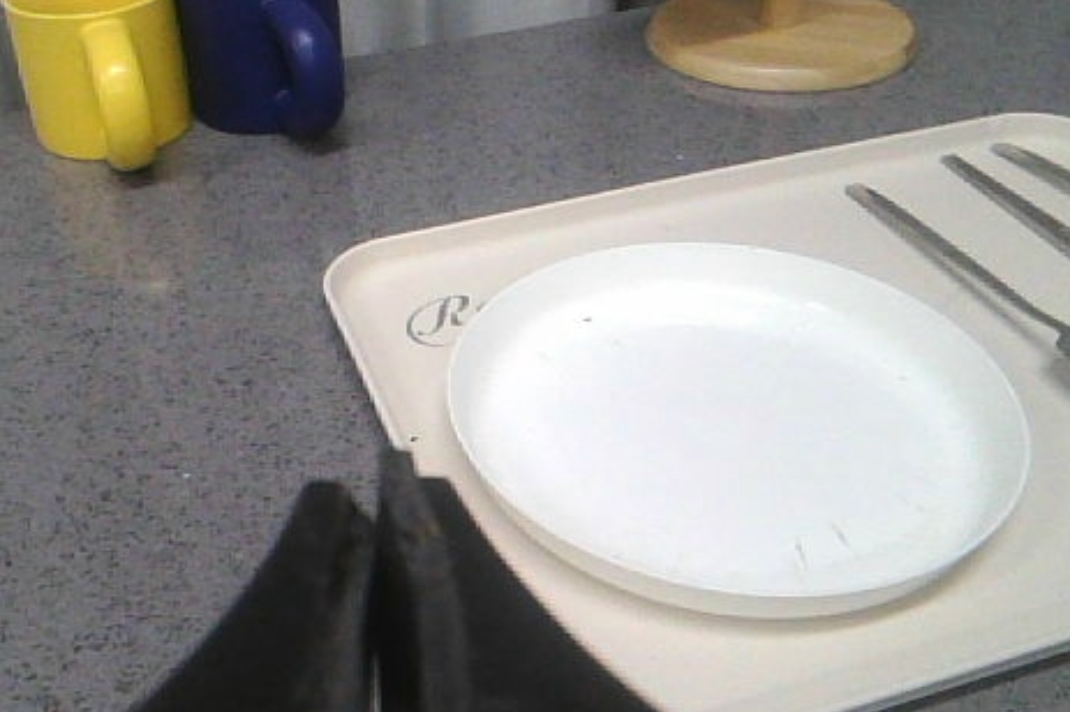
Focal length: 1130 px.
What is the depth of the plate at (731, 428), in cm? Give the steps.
True span ≈ 18.3 cm
Edge pixels: (451, 413), (1030, 447)
Apparent span = √((1030 - 451)² + (447 - 413)²) = 580 px
Distance = focal length × true span / apparent span = 1130 × 18.3 / 580 = 35.7 cm
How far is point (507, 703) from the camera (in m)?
0.075
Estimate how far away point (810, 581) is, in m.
0.337
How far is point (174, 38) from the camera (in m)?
0.598
